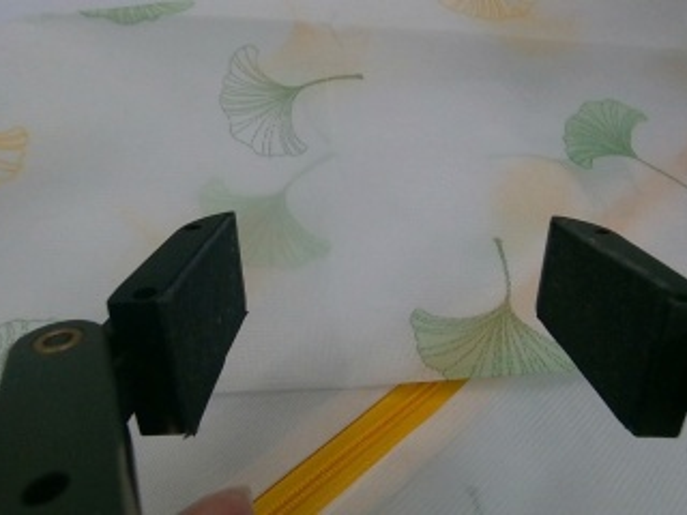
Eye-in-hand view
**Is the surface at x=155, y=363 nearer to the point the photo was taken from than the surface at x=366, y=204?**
Yes

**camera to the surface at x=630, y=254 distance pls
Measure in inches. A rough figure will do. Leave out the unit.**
3

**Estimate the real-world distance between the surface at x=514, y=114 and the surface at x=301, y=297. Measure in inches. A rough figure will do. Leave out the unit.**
5

